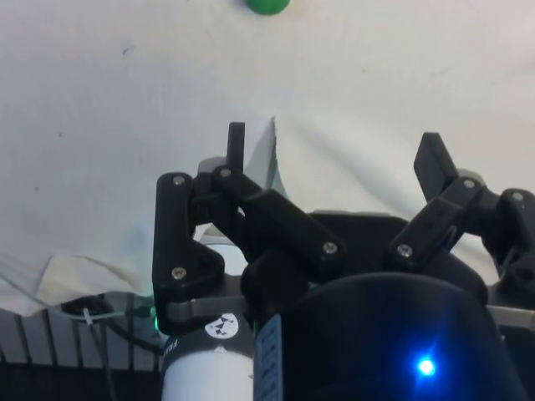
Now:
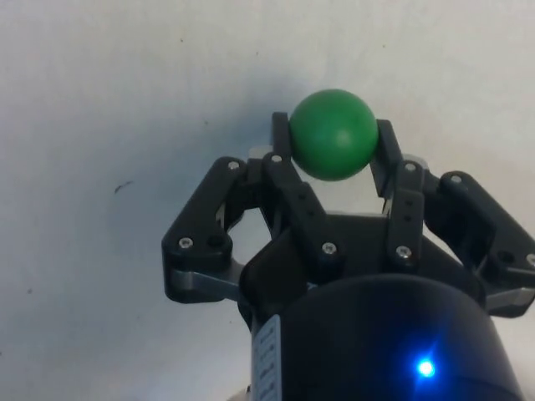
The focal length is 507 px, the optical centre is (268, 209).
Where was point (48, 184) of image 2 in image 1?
[74, 44]
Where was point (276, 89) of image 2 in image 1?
out of view
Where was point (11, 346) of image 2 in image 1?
[46, 180]
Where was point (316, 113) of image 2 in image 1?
out of view
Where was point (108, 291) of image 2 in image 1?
[119, 135]
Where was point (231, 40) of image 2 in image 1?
out of view
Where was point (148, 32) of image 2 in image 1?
out of view
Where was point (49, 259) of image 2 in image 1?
[75, 107]
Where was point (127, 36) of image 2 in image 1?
out of view
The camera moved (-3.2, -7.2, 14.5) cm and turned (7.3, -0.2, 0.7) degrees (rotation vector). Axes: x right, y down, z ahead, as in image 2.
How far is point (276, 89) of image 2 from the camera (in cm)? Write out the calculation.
Match in image 1: out of view, so can't triangulate
Depth by eye ≈ 30.8 cm
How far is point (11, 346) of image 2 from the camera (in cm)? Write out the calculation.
Match in image 1: (46, 180)
Lens distortion: small
Corrected for the turn = (46, 180) rotated by (-7.3, 0.2, -0.7) degrees = (48, 247)
Parallax in y = 247 - 346 = -99 px
Pixels from centre = 247 - 209 = 38 px
Depth = (focal length · move down - pixels from centre · move ahead) / parallax = (507 · (-7.2) - 38 · 14.5) / (-99) = (-3650.4 - 551) / (-99) = -4201.4 / (-99) = 42.4 cm
